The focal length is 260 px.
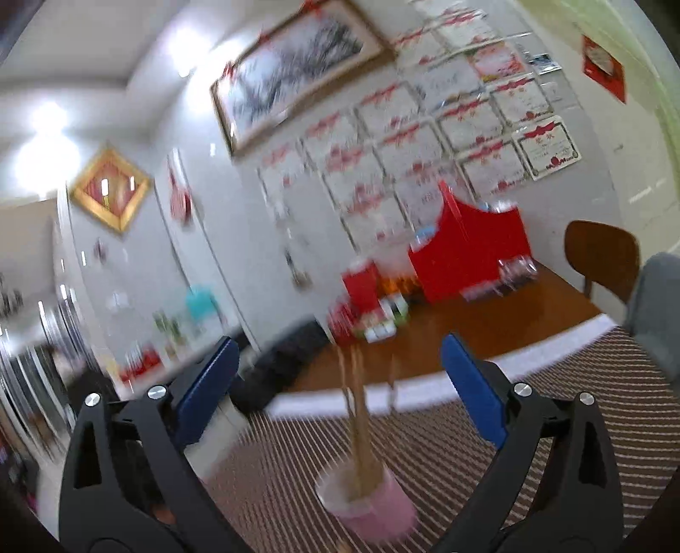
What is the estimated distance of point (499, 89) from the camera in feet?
2.439

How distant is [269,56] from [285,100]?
0.334m

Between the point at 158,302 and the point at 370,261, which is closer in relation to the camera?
the point at 370,261

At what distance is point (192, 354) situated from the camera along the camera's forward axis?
1141mm

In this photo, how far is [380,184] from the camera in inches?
40.79

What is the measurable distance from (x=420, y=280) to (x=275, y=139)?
929 millimetres

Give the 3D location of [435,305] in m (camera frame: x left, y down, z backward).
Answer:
(-0.325, 0.144, -0.854)

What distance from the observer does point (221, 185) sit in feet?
4.389

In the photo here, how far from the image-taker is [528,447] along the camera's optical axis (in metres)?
0.041

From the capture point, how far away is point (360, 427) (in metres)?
0.248

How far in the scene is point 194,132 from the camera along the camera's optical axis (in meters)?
1.337

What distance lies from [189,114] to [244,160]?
67.0 centimetres

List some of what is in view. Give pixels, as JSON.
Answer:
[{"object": "grey sleeve", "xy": [656, 310]}]

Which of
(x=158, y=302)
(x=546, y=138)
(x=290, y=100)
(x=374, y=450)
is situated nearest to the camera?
(x=374, y=450)

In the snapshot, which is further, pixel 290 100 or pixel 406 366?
pixel 290 100

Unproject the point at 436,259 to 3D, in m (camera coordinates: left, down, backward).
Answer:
(-0.317, -0.013, -0.833)

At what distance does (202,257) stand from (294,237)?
69.5 centimetres

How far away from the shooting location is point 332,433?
44.2 centimetres
